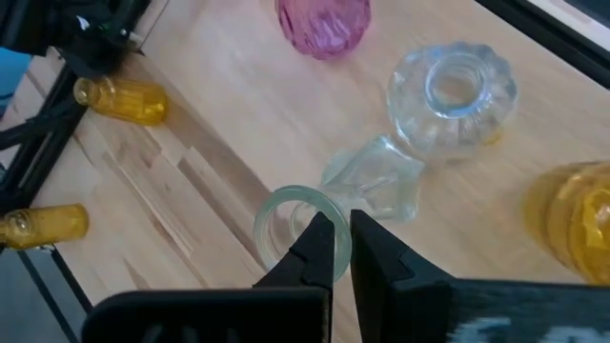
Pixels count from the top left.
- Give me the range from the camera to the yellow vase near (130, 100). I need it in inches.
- 16.7 inches
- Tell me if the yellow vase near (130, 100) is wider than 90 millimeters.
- Nope
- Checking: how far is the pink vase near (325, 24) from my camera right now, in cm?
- 18.2 centimeters
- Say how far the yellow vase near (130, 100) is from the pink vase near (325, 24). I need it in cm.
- 35.4 centimeters
